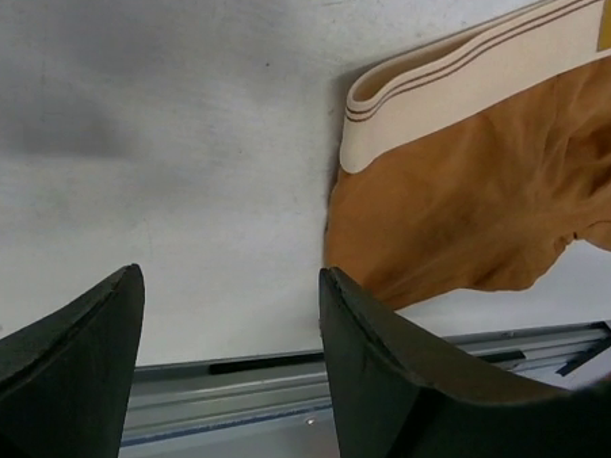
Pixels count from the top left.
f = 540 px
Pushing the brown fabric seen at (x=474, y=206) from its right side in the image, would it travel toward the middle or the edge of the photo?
the middle
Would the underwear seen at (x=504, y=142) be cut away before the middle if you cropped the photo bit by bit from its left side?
no
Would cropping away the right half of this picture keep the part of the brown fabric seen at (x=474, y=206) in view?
no
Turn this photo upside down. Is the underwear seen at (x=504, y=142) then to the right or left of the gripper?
left
